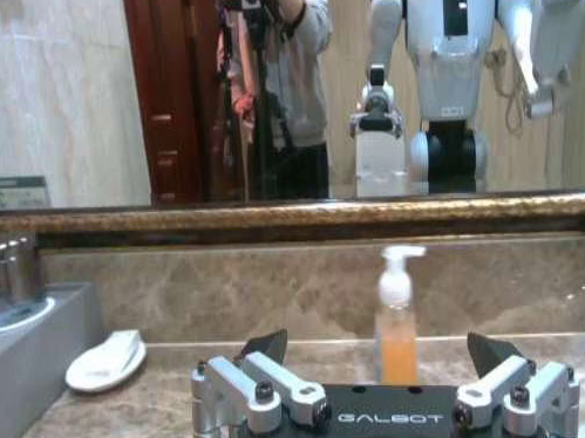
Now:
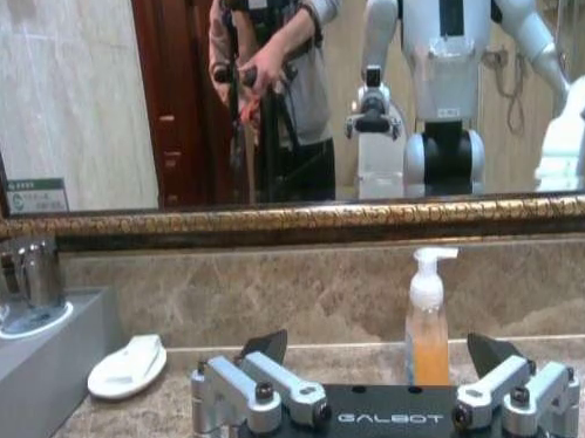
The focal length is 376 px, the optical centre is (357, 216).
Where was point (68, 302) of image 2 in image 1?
[49, 298]
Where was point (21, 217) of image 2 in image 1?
[4, 214]
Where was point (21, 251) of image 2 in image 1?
[1, 247]
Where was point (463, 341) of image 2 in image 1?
[440, 339]
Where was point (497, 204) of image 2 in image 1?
[470, 203]
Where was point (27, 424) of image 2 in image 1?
[3, 416]
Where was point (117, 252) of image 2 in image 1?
[99, 249]
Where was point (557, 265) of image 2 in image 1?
[530, 264]
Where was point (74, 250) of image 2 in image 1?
[56, 246]
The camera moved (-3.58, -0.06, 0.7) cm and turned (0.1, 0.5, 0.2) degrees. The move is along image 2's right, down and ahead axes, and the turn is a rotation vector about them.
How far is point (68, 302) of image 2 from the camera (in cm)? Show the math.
Match in image 1: (49, 298)
Lens distortion: small, but non-square pixels can throw off triangulation
Depth ≈ 46.8 cm
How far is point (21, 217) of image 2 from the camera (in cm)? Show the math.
Match in image 1: (4, 214)
Lens distortion: small
With the camera's turn undone = (4, 214) rotated by (-0.1, -0.5, -0.2) degrees = (-2, 216)
Shift in x = -2 − 21 = -23 px
Pixels from centre = -2 − 357 = -359 px
Depth = (focal length × move right − pixels from centre × move ahead) ÷ shift = (376 × (-3.58) − (-359) × 0.7) ÷ (-23) = (-1346.08 − (-251.3)) ÷ (-23) = -1094.78 ÷ (-23) = 47.6 cm
